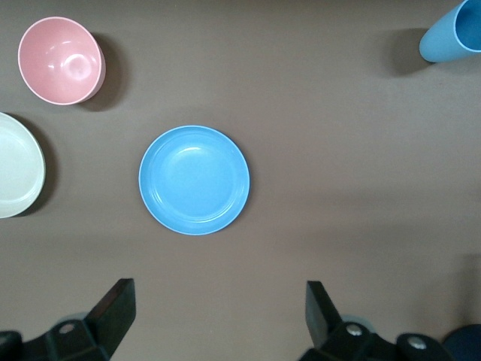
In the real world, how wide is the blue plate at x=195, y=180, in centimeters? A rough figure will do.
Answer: 20cm
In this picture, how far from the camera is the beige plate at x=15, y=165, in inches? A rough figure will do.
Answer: 21in
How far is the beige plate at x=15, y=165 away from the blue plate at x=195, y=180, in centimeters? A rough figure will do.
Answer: 33cm
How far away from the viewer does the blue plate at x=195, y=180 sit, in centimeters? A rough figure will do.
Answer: 54cm
